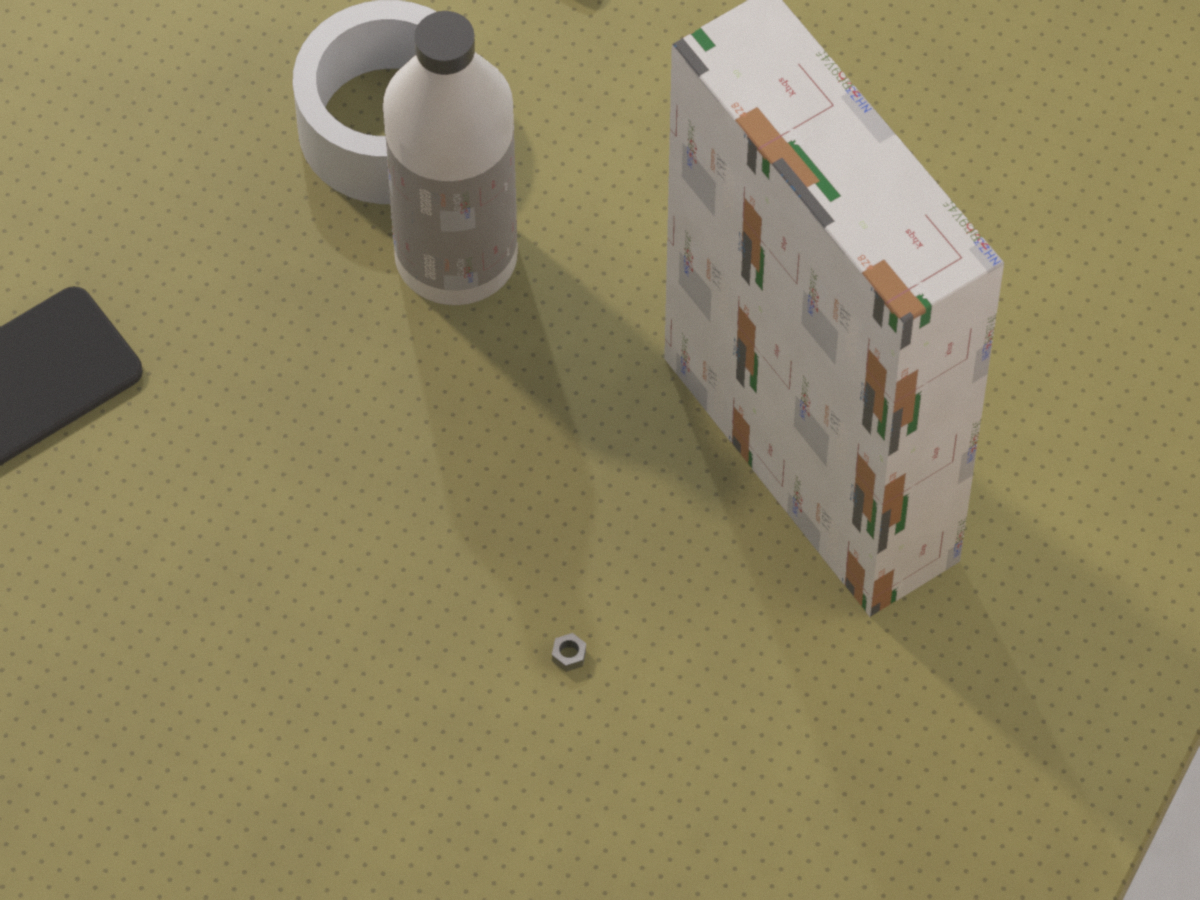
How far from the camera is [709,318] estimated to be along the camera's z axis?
2.339 m

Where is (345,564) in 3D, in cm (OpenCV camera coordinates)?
(-13.2, 5.9, 238.0)

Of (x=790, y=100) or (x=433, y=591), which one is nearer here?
(x=790, y=100)

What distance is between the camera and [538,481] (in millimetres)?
2403

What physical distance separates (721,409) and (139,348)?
1.028 feet

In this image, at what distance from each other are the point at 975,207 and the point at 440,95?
1.107ft

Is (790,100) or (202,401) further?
(202,401)

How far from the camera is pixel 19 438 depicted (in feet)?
7.895

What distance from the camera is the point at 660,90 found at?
8.273 feet

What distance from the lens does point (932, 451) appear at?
2243 mm

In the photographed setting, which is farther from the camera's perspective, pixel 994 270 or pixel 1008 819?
pixel 1008 819

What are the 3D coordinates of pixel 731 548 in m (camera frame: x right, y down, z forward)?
(0.068, 0.051, 2.384)

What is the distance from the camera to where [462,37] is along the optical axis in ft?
7.512

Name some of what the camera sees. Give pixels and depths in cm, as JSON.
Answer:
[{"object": "box", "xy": [825, 300], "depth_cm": 217.7}]

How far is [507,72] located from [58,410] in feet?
1.050

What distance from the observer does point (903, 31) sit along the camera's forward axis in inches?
100.02

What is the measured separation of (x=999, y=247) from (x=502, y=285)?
0.268m

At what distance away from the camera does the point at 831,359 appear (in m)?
2.212
